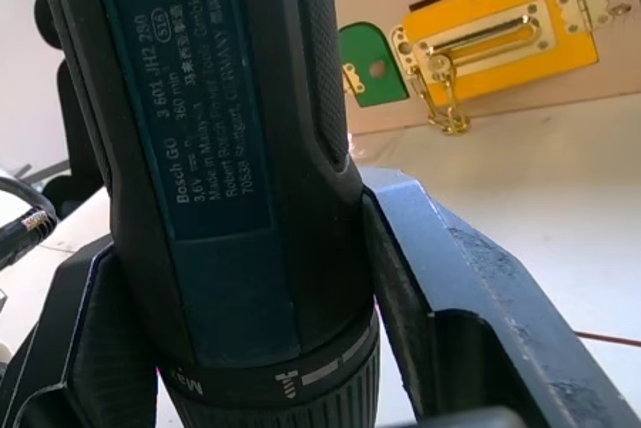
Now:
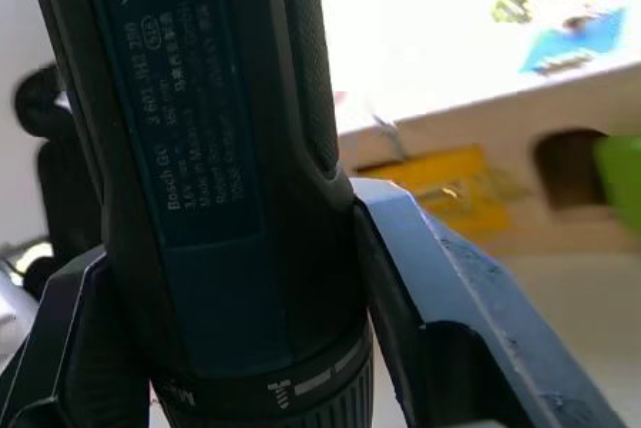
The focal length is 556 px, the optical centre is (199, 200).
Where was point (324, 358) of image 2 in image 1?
on the gripper
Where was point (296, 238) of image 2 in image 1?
on the gripper
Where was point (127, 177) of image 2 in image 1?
on the gripper
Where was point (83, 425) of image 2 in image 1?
on the gripper
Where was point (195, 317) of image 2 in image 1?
on the gripper
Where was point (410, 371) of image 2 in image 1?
on the gripper
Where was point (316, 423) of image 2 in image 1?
on the gripper
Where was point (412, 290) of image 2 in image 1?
on the gripper
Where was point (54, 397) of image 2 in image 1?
on the gripper
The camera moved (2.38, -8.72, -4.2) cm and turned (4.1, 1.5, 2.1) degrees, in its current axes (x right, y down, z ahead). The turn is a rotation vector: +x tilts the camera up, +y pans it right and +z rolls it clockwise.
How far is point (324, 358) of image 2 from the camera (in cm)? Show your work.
In image 1: it moves with the camera, so can't triangulate
Estimated depth ≈ 7.8 cm
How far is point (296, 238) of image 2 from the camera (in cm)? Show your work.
In image 1: it moves with the camera, so can't triangulate
Estimated depth ≈ 7.1 cm
